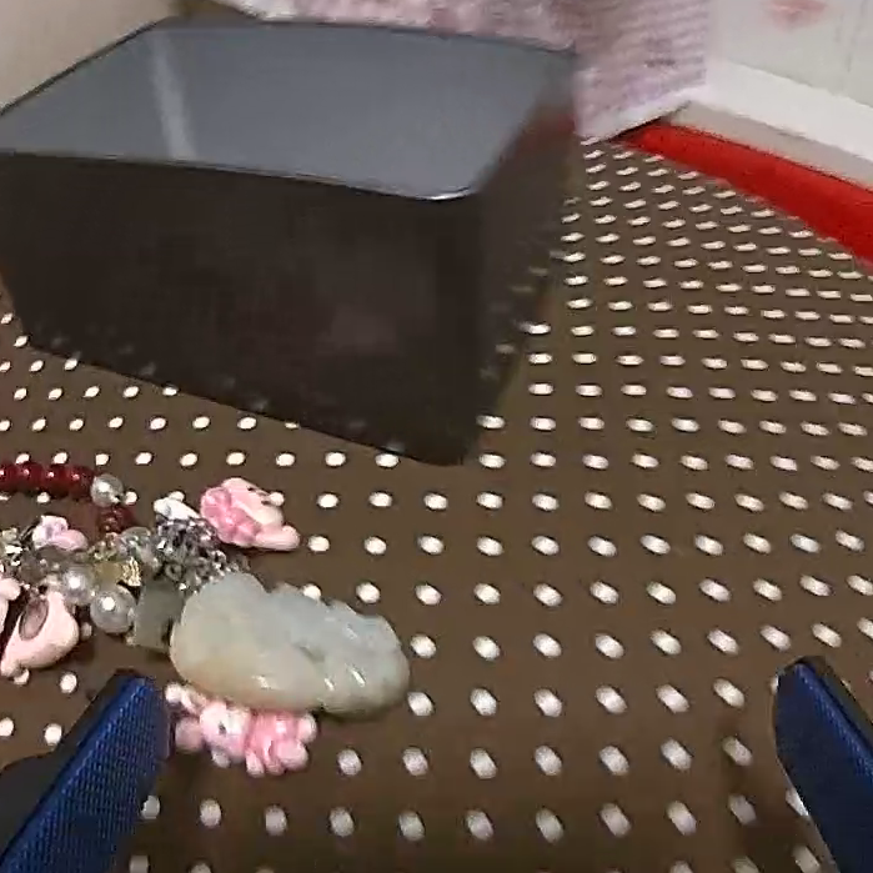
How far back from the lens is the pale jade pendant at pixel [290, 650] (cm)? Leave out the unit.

13.3

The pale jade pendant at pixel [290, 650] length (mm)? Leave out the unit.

44

